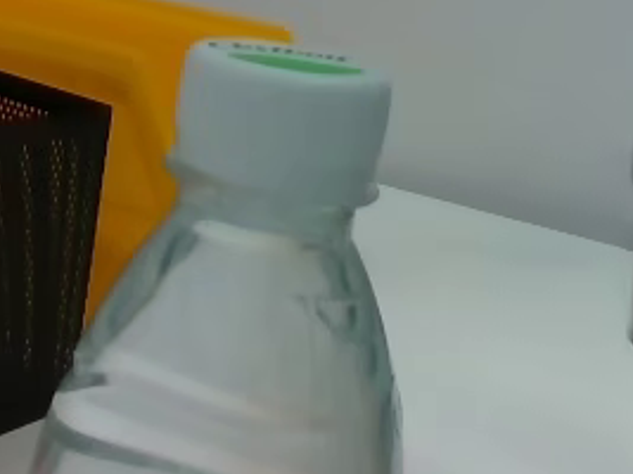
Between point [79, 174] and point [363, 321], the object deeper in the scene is point [79, 174].
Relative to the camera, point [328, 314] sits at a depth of 21 centimeters.
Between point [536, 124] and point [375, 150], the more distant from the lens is point [536, 124].
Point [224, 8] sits 92 centimeters from the camera.
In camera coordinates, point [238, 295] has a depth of 21 centimeters.
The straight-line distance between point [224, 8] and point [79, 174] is 47 centimeters.
